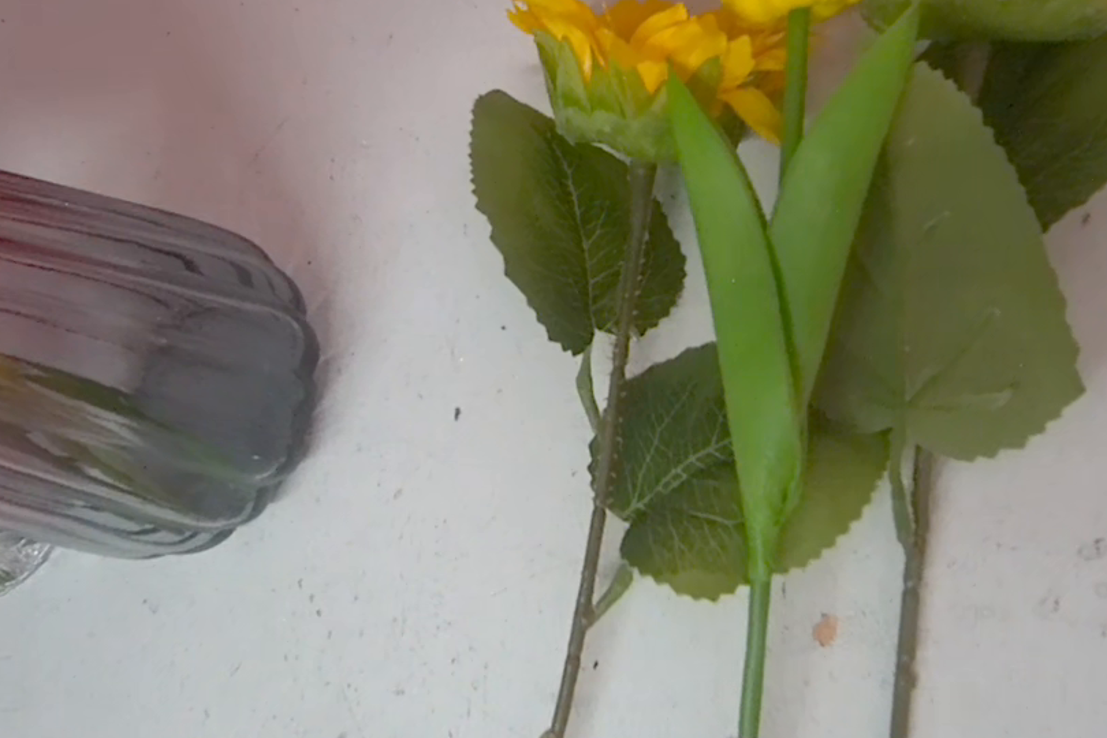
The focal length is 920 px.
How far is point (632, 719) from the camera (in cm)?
24.6
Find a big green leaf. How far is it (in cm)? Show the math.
Position in the image: (949, 360)
Edge pixels: (932, 450), (1008, 163)
Size in pixels = √((1008 - 932)² + (450 - 163)²) = 297 px
Physical size ≈ 6.6 cm
Depth = focal length · physical size / size in pixels = 920 · 6.6 / 297 = 20.4 cm
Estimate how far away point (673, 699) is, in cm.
24.3
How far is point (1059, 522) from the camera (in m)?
0.218
